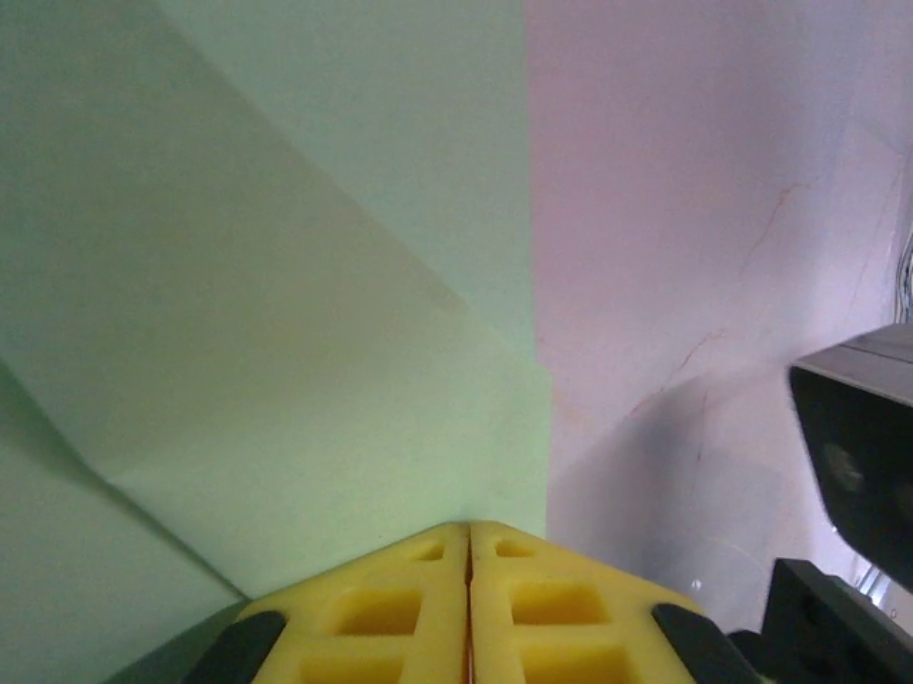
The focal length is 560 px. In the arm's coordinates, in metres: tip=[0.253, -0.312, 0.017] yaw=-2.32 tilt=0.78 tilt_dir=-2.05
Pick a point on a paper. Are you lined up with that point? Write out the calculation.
Paper: pixel (248, 356)
Spot straight below the gripper: (463, 547)
Error right in the image ≈ -0.032 m
Error up in the image ≈ 0.041 m
Image right, in the arm's axes = (cos(yaw), sin(yaw)) = (cos(-2.32), sin(-2.32)) = (-0.681, -0.732)
Image up, in the arm's axes = (-sin(yaw), cos(yaw)) = (0.732, -0.681)
Move = error right * image right + error up * image up = -0.032 * (-0.681, -0.732) + 0.041 * (0.732, -0.681) = (0.052, -0.004) m
Goal = tip + move = (0.253, -0.312) + (0.052, -0.004) = (0.305, -0.316) m
Length of the move = sqrt(0.052^2 + (-0.004)^2) = 0.052 m
Lined up (within 0.02 m)? 0.052 >= 0.02, so no
